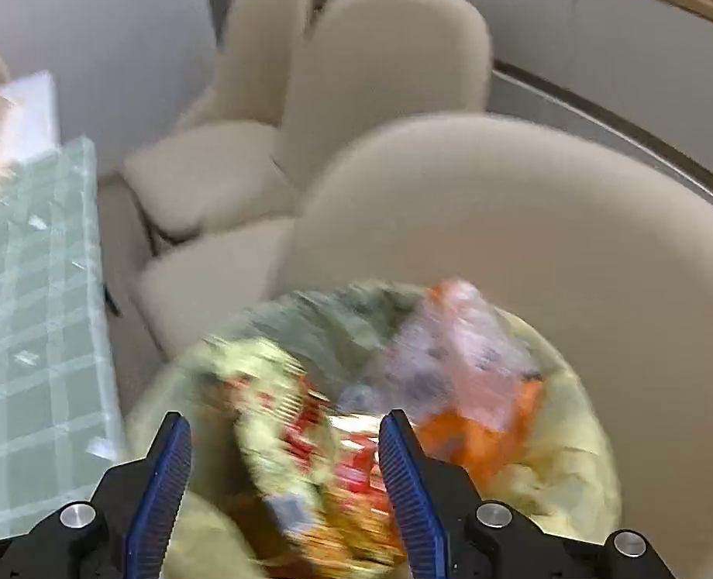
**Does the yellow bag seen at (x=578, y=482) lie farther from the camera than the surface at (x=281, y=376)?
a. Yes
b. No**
b

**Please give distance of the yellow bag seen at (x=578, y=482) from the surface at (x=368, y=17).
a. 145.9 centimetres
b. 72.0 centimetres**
b

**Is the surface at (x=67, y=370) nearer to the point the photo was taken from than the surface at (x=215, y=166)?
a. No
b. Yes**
b

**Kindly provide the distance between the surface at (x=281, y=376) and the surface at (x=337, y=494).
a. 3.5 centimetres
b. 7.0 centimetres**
b

